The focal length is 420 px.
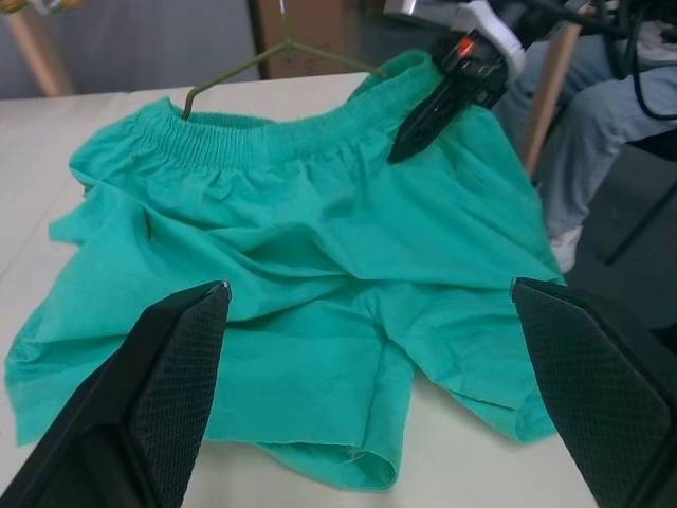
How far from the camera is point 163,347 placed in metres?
0.068

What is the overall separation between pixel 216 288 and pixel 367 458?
0.155 metres

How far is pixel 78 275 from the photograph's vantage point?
229 millimetres

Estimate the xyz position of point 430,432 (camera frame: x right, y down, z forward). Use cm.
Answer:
(4.9, 9.3, 22.1)

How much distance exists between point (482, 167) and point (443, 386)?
0.504ft

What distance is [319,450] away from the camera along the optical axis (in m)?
0.213

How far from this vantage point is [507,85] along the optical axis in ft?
0.928

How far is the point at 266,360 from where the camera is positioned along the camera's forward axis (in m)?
0.236

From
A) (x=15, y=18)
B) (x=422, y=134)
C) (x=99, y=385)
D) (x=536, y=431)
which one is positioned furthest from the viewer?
(x=15, y=18)

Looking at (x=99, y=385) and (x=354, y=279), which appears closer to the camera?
(x=99, y=385)

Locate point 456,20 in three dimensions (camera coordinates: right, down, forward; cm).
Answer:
(7.6, -15.3, 26.5)

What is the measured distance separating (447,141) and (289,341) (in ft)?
0.575

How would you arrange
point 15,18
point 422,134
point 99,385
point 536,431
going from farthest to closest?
point 15,18
point 422,134
point 536,431
point 99,385

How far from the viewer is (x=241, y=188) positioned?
10.53 inches

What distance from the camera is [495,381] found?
0.222 m

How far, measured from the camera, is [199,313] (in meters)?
0.084

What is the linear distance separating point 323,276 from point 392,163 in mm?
93

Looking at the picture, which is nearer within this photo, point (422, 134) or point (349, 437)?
point (349, 437)

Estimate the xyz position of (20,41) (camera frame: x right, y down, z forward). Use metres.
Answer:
(-0.384, -0.261, 0.495)

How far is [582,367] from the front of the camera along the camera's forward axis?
0.075m

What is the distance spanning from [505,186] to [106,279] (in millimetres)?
259

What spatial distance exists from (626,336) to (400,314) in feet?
0.607

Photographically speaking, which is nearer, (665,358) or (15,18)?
(665,358)
